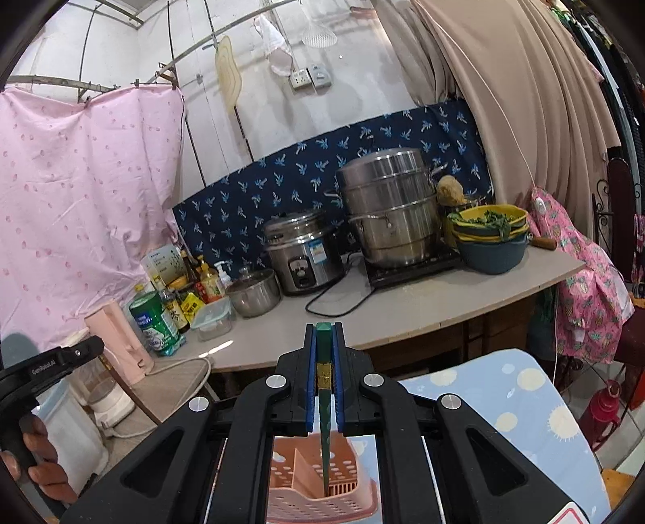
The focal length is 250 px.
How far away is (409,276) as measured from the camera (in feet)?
2.204

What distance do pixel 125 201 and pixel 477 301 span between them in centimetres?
124.3

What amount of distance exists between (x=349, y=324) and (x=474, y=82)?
100.6cm

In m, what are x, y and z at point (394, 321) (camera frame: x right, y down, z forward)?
(0.158, 0.114, 0.539)

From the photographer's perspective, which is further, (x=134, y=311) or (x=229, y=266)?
(x=229, y=266)

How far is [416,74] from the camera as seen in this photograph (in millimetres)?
787

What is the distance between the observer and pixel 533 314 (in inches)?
23.13

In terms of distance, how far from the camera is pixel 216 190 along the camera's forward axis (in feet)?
3.298

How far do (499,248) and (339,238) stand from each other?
67.3 centimetres

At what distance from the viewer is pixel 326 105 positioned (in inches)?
37.31

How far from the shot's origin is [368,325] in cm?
56.0

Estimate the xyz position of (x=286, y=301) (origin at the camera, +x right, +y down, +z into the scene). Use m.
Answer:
(-0.130, 0.104, 0.850)

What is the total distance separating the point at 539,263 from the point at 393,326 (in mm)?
473

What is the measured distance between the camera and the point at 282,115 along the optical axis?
97.5 cm

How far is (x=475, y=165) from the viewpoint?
0.774 m

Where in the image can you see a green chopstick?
[324,435]

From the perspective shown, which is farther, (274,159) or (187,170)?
(187,170)

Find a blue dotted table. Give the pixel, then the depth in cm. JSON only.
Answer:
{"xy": [512, 398], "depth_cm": 26.0}

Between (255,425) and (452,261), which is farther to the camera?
(452,261)
